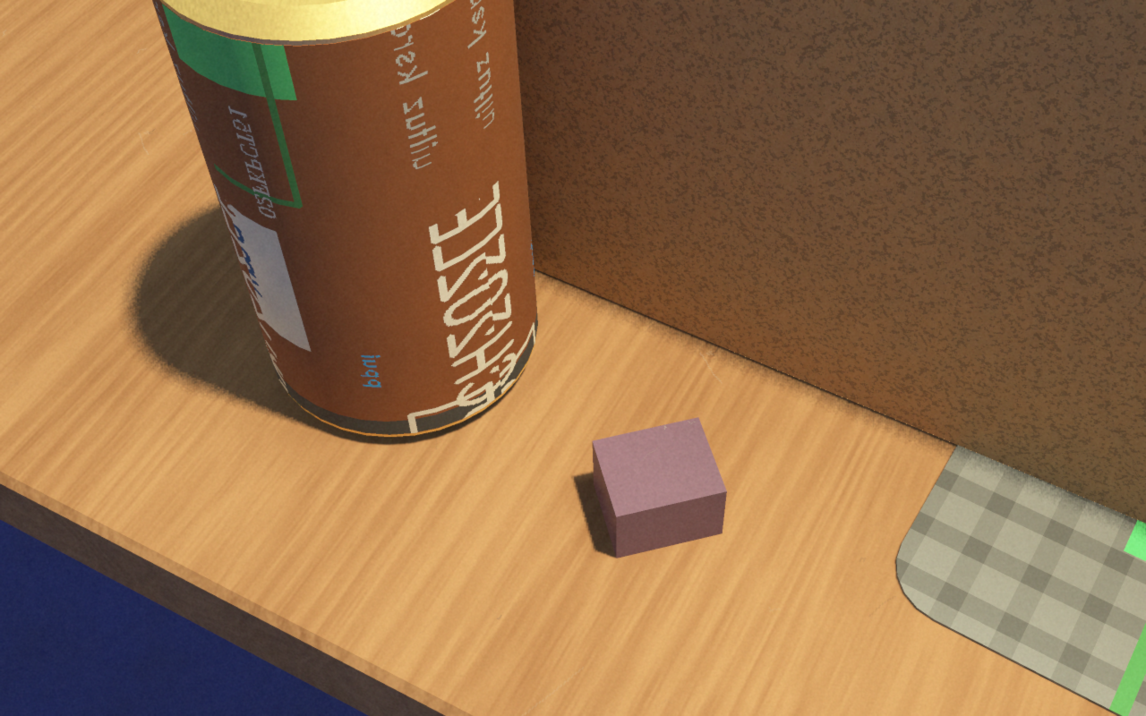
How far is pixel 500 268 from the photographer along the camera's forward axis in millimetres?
289

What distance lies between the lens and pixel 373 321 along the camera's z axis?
0.280 meters

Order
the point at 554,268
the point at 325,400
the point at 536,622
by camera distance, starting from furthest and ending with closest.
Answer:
the point at 554,268, the point at 325,400, the point at 536,622

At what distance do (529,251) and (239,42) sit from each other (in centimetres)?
9.6

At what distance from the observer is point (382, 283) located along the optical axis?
0.271 m

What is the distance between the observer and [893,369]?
0.303 m

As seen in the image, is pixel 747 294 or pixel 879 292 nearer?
pixel 879 292

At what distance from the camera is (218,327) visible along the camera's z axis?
340mm

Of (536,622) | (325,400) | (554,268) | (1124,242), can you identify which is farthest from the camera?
(554,268)

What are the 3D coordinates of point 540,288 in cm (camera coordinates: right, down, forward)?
(-0.8, -1.8, 34.5)

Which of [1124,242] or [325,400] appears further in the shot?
[325,400]

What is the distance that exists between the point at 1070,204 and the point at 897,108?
36 mm

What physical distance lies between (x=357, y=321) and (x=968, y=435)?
5.48 inches

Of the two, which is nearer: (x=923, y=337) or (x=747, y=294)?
(x=923, y=337)

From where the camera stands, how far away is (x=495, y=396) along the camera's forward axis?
316mm

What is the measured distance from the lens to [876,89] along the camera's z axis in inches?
9.84

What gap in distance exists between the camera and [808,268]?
29.4cm

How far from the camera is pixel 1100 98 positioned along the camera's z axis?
22.7cm

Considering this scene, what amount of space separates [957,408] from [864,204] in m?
0.058

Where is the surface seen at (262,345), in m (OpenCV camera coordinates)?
(-0.077, -0.003, 0.336)

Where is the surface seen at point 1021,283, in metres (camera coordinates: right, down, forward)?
(0.088, -0.015, 0.265)

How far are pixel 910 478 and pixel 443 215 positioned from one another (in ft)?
0.405

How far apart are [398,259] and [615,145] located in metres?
0.061
